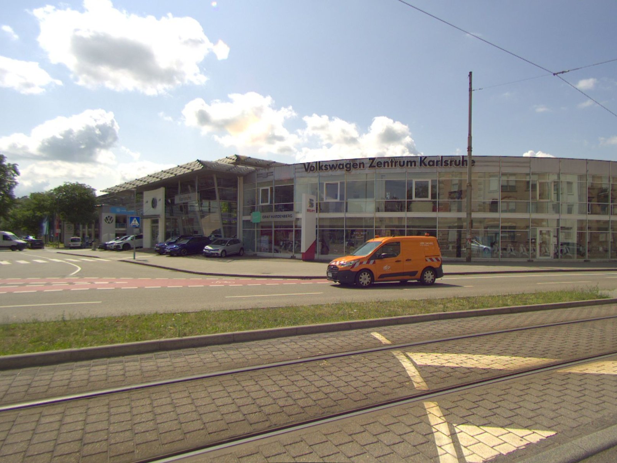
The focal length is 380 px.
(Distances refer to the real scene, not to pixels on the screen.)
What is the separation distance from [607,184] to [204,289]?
35.5 metres

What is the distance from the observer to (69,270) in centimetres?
1786

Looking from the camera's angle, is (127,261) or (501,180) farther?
(501,180)

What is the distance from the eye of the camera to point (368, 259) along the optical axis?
526 inches

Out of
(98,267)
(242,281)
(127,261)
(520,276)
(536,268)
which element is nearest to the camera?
(242,281)

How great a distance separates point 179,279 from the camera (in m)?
14.5

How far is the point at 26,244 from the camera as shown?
2049 inches

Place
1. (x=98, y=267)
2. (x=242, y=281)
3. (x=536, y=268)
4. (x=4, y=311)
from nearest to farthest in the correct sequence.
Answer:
(x=4, y=311) < (x=242, y=281) < (x=98, y=267) < (x=536, y=268)

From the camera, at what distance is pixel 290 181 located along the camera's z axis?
30.9m

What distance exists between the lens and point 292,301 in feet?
30.4

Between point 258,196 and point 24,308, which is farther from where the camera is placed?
point 258,196

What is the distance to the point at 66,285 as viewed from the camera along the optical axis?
39.9ft

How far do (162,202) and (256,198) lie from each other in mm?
10985

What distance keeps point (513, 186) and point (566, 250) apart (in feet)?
22.0

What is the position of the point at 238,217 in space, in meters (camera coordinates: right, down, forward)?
(-6.41, -1.27, 34.95)

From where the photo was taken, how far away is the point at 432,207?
2708 centimetres

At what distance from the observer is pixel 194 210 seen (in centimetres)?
4126

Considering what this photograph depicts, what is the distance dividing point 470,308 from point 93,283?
38.5 ft

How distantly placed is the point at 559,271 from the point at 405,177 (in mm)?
12968

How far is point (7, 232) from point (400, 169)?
5213 cm

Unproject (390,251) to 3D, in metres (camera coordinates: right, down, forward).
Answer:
(3.30, 0.78, 15.26)

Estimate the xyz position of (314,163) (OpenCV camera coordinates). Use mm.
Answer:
(414, -5036, 29366)

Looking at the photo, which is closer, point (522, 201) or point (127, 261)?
point (127, 261)
